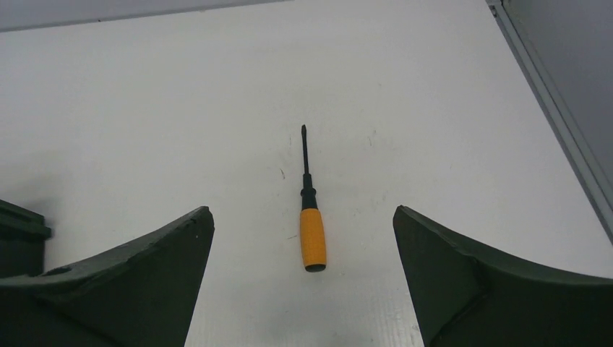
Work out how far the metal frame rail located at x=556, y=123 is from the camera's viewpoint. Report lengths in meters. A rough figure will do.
0.34

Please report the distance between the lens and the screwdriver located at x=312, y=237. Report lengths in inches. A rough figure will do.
11

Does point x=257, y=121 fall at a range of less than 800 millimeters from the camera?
Yes.

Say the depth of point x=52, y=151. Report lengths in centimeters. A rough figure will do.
36

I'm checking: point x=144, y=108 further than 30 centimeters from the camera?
Yes.

